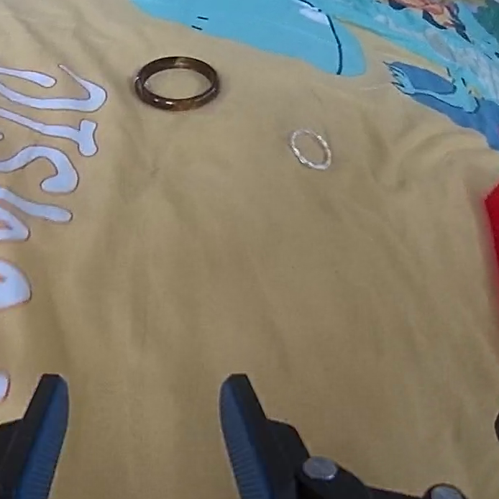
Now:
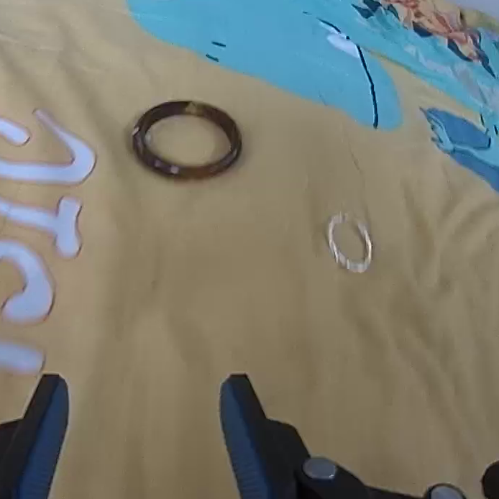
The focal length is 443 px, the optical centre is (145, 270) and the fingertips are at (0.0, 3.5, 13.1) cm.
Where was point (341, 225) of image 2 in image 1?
[303, 136]
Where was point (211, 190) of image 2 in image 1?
[196, 115]
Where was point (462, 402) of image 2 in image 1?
[424, 271]
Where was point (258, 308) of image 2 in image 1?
[234, 189]
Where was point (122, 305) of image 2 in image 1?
[130, 183]
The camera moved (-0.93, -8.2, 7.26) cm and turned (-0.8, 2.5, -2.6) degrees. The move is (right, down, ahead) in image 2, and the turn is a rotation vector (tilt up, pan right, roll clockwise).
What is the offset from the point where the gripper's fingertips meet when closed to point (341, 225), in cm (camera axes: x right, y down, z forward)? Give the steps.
In image 1: (303, 136)
Lens distortion: too large to triangulate
Depth ≈ 28.3 cm
Right of the camera ≈ 13.5 cm
Down from the camera ≈ -3.1 cm
Offset = (right, down, depth) − fingertips = (13.5, -3.1, 28.3) − (0.0, 3.5, 13.1) = (13.5, -6.6, 15.2) cm
Is that point where the fingertips would close? no
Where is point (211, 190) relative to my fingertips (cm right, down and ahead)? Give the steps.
In image 1: (196, 115)
Lens distortion: too large to triangulate
Depth ≈ 28.0 cm
Right of the camera ≈ 4.3 cm
Down from the camera ≈ -5.2 cm
Offset = (right, down, depth) − fingertips = (4.3, -5.2, 28.0) − (0.0, 3.5, 13.1) = (4.3, -8.7, 14.9) cm
Is that point where the fingertips would close? no
